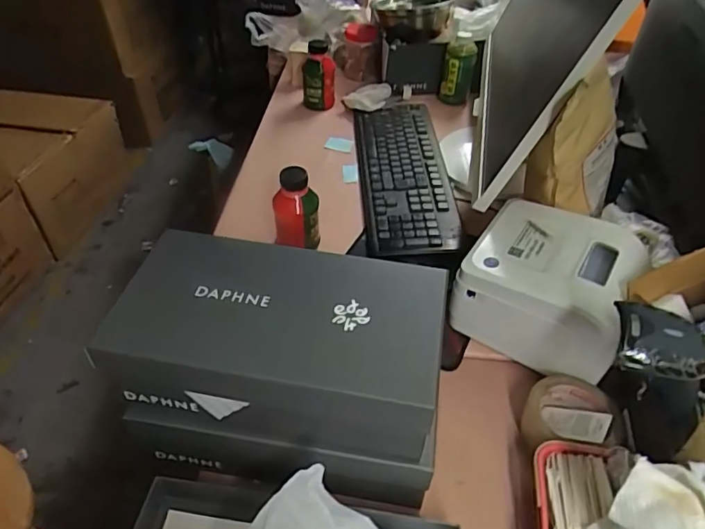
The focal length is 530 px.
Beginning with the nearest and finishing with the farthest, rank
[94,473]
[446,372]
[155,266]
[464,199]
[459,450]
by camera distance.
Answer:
[155,266] < [459,450] < [446,372] < [464,199] < [94,473]

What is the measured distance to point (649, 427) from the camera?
59.3 cm

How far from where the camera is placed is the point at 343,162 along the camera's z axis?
97.7cm

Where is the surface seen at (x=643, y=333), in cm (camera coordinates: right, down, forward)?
(25.0, 5.9, 45.8)

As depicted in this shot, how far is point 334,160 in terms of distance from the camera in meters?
0.993

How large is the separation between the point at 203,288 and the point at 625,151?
0.689m

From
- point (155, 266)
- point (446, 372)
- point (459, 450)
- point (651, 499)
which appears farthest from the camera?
point (446, 372)

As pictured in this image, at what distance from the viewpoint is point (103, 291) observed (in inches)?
66.30

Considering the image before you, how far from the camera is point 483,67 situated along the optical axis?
112.7 cm

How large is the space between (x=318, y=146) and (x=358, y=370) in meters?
0.654

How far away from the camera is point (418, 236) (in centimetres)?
80.3

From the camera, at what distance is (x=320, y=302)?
1.620 ft

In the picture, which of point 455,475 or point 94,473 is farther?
point 94,473

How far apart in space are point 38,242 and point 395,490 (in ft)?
4.801

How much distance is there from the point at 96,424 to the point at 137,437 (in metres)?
0.125

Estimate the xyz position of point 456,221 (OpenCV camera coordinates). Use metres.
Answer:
(0.162, -0.067, 0.825)

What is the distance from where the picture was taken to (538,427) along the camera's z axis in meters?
0.593

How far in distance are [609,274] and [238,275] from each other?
1.340 ft

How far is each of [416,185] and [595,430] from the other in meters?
0.470

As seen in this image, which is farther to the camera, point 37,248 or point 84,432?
point 37,248

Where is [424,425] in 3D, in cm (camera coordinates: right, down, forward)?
(5.8, 13.1, 43.4)

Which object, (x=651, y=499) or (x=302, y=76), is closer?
(x=651, y=499)

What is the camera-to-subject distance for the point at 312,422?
1.529ft
